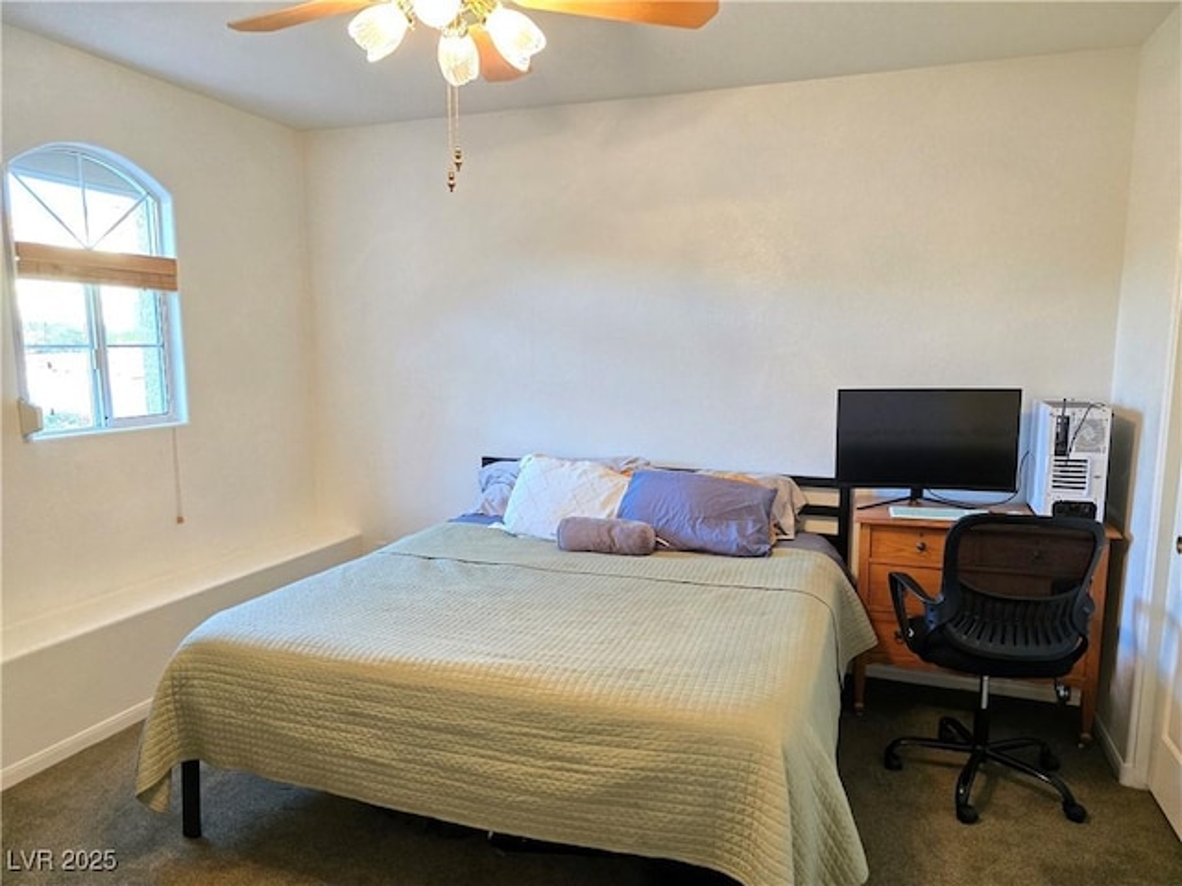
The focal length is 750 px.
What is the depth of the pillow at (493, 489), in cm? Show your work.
Edge pixels: (502, 460), (486, 516)
Physical size ≈ 27.7 cm
Apparent size = √((502 − 486)² + (516 − 460)²) = 58 px
Distance from the camera = focal length × physical size / apparent size = 750 × 27.7 / 58 = 358.2 cm
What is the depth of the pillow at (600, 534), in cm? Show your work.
Edge pixels: (557, 532), (656, 540)
Physical size ≈ 38.8 cm
Apparent size = √((656 − 557)² + (540 − 532)²) = 99 px
Distance from the camera = focal length × physical size / apparent size = 750 × 38.8 / 99 = 293.9 cm
